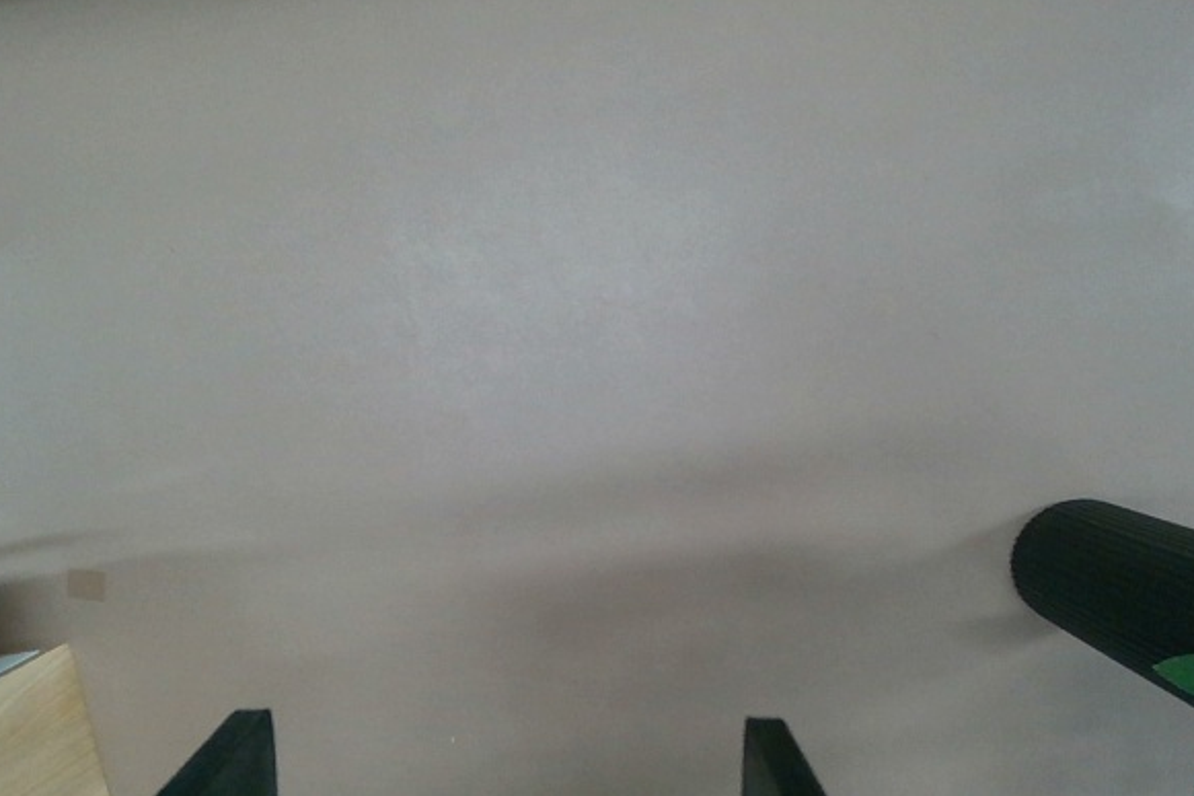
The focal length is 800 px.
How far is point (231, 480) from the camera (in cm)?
58.6
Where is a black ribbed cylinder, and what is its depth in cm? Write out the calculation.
Position in the image: (1118, 583)
Opposite edges: (1104, 653), (1178, 525)
Apparent size = sqrt((1178 - 1104)^2 + (653 - 525)^2) = 148 px
True size ≈ 8.8 cm
Depth = focal length * true size / apparent size = 800 * 8.8 / 148 = 47.6 cm
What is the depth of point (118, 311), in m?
0.574
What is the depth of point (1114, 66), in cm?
53.9
